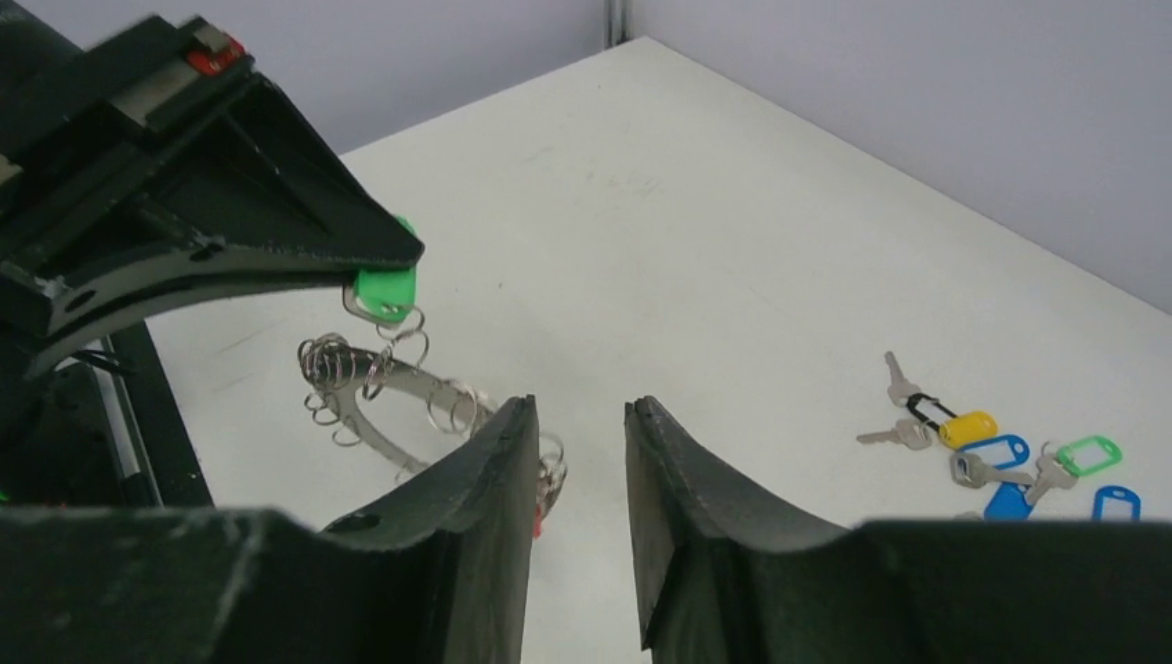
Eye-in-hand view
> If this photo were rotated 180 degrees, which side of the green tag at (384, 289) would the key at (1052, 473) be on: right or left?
Left.
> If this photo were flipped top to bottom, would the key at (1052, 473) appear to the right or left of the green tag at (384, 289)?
Right.
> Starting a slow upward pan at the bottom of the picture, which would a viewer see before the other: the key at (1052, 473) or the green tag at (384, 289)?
The key.
